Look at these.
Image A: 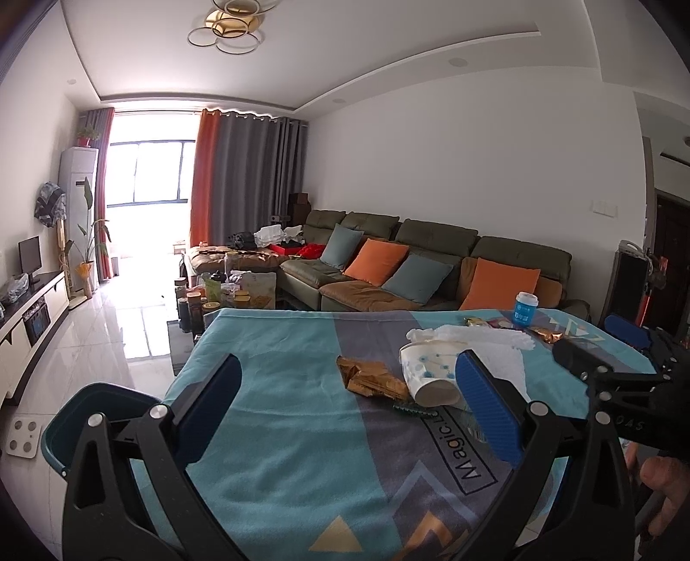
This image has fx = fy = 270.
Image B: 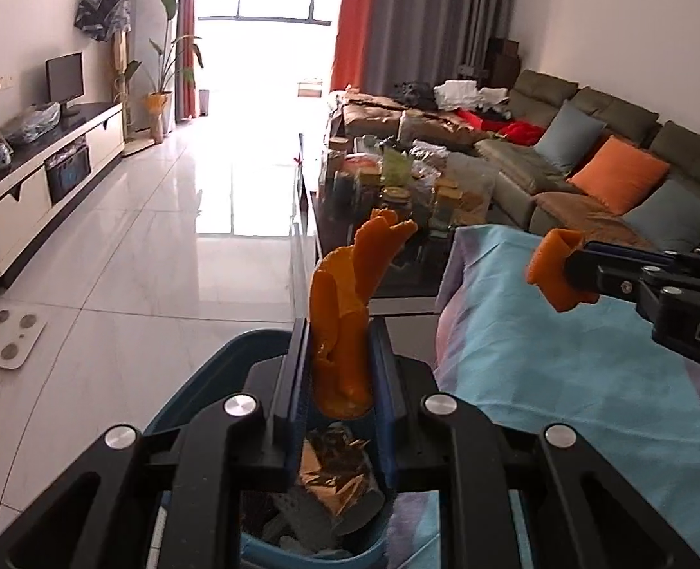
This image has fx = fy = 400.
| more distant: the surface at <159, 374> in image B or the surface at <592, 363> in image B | the surface at <159, 374> in image B |
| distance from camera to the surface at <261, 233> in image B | 1.84 meters |
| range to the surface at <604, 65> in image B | 2.02 meters |
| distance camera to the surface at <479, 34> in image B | 3.06 meters |
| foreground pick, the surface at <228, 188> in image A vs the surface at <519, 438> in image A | the surface at <519, 438> in image A |
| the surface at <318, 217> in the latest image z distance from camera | 1.19 meters |
